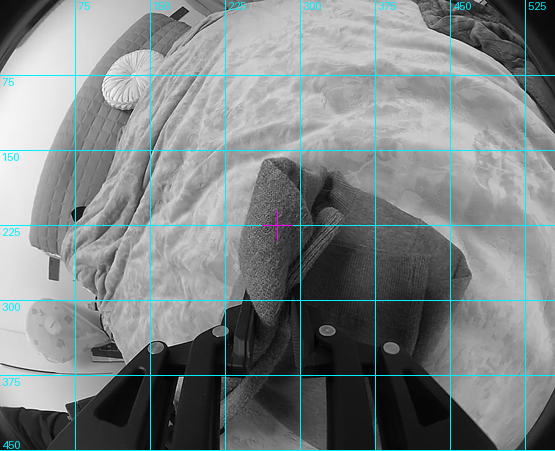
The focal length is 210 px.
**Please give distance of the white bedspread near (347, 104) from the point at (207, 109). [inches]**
14.6 inches

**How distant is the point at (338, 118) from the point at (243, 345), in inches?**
The distance is about 11.2 inches.

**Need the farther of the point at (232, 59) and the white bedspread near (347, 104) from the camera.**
The point at (232, 59), it's more distant.

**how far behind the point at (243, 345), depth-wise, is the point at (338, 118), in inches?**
About 6.9 inches further away.

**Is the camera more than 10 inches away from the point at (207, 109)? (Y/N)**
Y

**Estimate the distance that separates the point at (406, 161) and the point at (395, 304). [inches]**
It comes to 5.6 inches.

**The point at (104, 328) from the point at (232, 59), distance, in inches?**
Around 65.7 inches.

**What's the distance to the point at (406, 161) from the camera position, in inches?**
It's about 7.1 inches away.

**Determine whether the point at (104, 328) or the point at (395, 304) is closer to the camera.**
It's the point at (395, 304).

